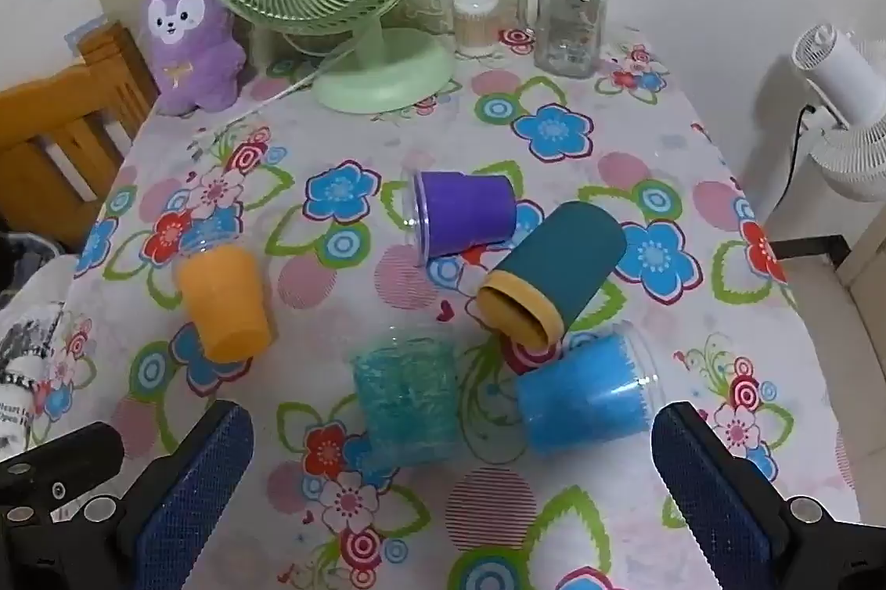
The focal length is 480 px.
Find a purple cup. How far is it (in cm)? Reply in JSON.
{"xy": [456, 211], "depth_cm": 34.9}
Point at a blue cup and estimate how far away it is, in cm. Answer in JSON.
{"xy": [600, 391], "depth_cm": 25.8}
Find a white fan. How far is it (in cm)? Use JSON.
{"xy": [856, 155], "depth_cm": 51.9}
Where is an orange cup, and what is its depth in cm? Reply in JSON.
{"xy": [221, 286], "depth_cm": 33.0}
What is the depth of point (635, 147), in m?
0.46
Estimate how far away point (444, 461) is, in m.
0.30
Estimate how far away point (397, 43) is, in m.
0.56
